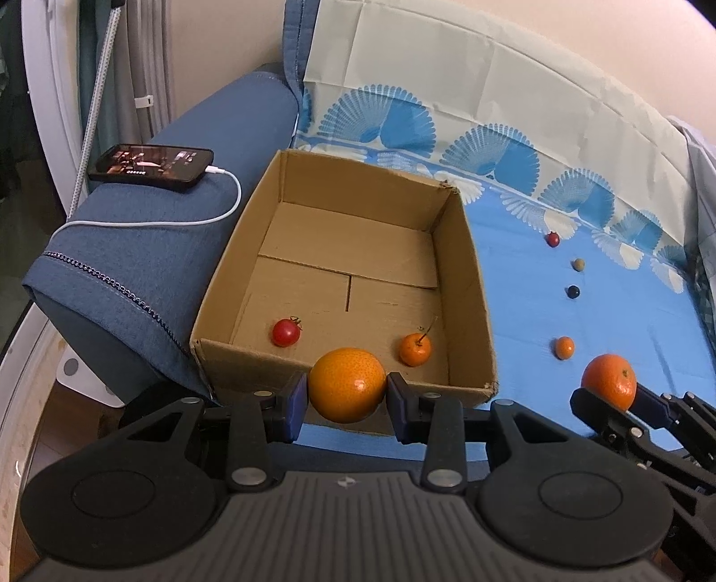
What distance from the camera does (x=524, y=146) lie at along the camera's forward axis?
2.196 feet

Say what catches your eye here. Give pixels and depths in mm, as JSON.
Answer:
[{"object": "small orange fruit", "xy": [565, 347], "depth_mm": 453}, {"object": "backrest", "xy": [492, 90], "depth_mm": 596}, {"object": "blue sheet", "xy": [582, 314], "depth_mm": 541}, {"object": "red cherry tomato", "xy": [285, 332], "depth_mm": 361}, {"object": "dark berry", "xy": [573, 292], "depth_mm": 562}, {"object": "stem", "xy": [423, 336], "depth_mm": 370}]

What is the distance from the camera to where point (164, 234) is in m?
0.292

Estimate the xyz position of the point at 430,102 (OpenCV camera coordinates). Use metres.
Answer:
(0.181, -0.438, 0.634)

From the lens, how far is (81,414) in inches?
24.46

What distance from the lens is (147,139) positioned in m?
0.684

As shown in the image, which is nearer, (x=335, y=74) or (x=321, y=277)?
(x=321, y=277)

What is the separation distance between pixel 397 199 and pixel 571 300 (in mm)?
404

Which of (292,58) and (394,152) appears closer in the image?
(292,58)

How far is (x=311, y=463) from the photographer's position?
34.4 centimetres

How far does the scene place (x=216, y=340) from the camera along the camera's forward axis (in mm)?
315

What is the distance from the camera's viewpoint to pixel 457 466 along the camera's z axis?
62 mm

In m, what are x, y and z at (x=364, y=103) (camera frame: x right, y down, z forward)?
(0.035, -0.432, 0.645)

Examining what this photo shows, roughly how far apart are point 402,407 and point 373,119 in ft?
2.354

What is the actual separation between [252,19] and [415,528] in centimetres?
104.1

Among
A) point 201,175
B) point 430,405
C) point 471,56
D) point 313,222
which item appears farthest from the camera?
point 471,56

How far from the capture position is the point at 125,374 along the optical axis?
0.289 meters

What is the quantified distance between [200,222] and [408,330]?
0.920 ft
